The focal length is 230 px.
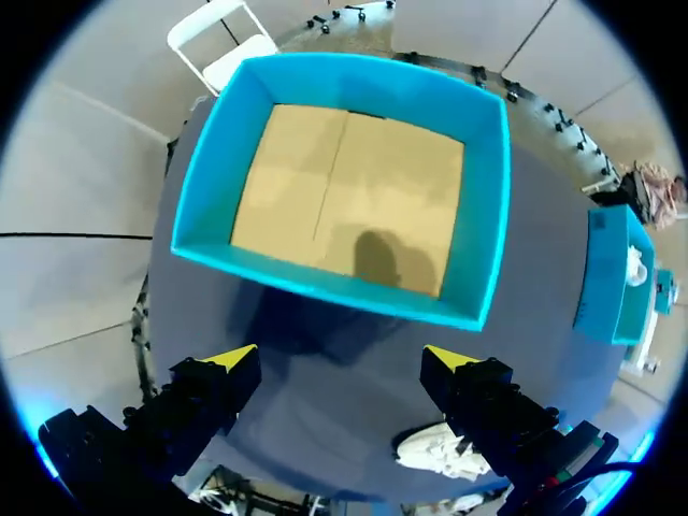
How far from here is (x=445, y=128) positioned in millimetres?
298

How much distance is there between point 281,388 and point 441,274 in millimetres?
347

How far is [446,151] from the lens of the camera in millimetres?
321

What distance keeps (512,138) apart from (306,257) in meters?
0.469

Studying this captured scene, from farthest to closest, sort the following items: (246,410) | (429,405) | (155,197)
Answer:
(155,197), (246,410), (429,405)

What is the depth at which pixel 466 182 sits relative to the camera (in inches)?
11.90

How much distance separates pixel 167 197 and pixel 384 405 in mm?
615

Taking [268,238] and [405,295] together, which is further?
[268,238]

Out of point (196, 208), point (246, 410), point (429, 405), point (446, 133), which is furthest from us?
point (246, 410)

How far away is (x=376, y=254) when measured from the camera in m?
0.338

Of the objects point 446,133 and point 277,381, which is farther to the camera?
point 277,381

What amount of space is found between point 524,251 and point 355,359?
0.364 metres

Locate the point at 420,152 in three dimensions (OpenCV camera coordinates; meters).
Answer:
(0.129, -0.182, 0.325)

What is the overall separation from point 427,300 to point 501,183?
0.177m

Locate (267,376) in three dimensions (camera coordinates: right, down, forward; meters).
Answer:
(-0.139, 0.211, 0.369)

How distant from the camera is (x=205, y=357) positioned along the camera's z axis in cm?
38.0

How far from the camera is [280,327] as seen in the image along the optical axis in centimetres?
36.2

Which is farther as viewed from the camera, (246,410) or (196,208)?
(246,410)

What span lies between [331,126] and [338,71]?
0.364 ft

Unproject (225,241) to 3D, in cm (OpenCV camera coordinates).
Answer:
(-19.4, -3.6, 34.2)

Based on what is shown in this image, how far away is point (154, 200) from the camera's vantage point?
1013 millimetres

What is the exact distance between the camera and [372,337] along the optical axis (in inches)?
13.77

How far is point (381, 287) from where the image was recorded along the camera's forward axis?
309mm
